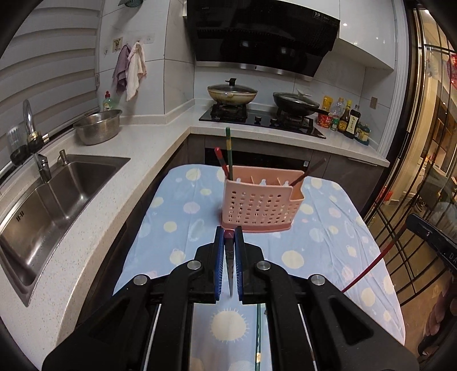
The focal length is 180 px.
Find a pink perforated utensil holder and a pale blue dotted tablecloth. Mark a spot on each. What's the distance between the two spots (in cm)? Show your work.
Pink perforated utensil holder: at (258, 205), depth ≈ 37.0 cm
Pale blue dotted tablecloth: at (328, 227), depth ≈ 44.1 cm
Gap in the image plane ≈ 23.8 cm
Depth gap = 44.1 − 37.0 = 7.1 cm
Straight-line distance = √(gap in the image plane² + depth gap²) = √(23.8² + 7.1²) = 24.8 cm
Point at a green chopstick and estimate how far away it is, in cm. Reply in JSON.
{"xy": [258, 333], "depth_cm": 22.2}
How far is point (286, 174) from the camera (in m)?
0.395
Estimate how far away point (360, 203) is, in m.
1.067
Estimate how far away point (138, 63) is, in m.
0.629
